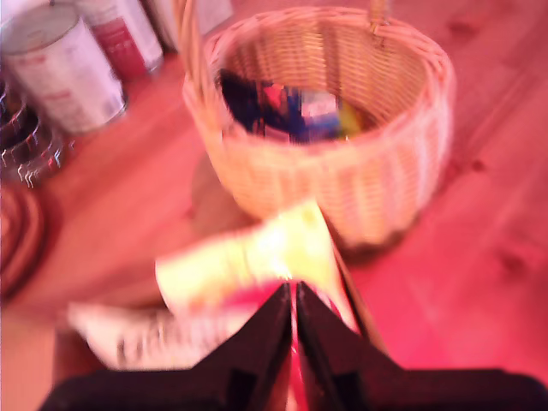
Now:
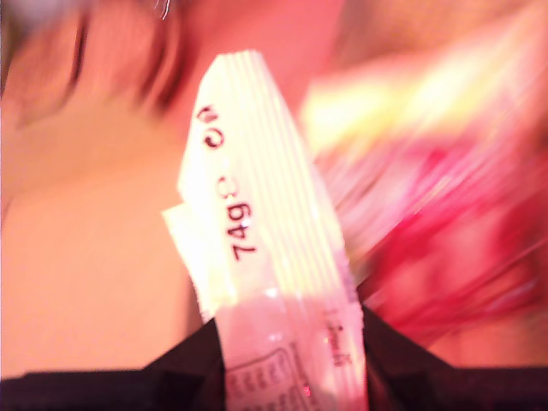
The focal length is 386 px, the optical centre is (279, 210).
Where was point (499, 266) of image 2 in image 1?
hidden
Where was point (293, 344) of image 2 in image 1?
out of view
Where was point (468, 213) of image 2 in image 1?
hidden
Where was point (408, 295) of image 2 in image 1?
out of view
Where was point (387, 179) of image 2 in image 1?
hidden
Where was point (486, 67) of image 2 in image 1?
[304, 222]
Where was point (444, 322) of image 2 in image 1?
out of view
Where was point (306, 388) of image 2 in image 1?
out of view
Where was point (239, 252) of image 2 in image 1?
out of view
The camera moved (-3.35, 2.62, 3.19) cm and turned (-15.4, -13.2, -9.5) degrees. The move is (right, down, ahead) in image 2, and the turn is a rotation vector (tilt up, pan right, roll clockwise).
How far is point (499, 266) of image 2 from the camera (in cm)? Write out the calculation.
Same point in image 1: hidden, so can't triangulate
Depth by eye ≈ 22.3 cm
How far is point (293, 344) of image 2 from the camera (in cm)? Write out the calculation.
Same point in image 1: out of view, so can't triangulate
Depth by eye ≈ 7.4 cm
